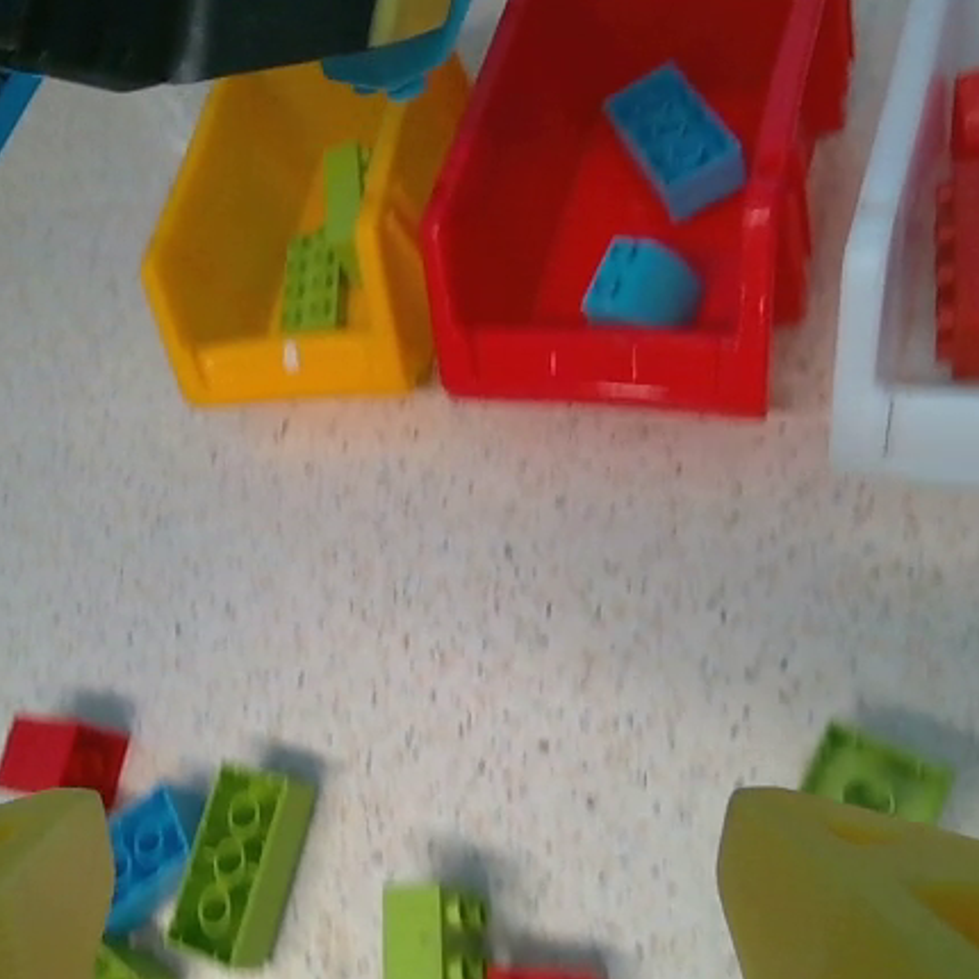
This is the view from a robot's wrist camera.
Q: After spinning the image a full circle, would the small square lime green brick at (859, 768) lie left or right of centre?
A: Right
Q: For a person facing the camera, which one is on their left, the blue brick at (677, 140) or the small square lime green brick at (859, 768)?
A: The small square lime green brick
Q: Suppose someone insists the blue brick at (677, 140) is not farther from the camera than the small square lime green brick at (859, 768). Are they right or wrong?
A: Wrong
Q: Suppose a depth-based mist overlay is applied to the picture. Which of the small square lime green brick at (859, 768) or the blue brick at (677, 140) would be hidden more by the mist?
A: The blue brick
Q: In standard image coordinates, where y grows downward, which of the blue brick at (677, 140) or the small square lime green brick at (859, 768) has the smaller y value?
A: The blue brick
